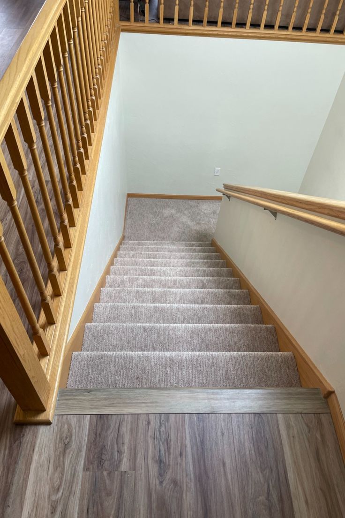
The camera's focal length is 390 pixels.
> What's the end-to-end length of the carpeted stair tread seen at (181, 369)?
~93 centimetres.
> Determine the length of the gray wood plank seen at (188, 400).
~97 centimetres.
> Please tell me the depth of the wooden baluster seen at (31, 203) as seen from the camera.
~122 centimetres.
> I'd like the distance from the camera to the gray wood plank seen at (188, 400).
~141 centimetres.
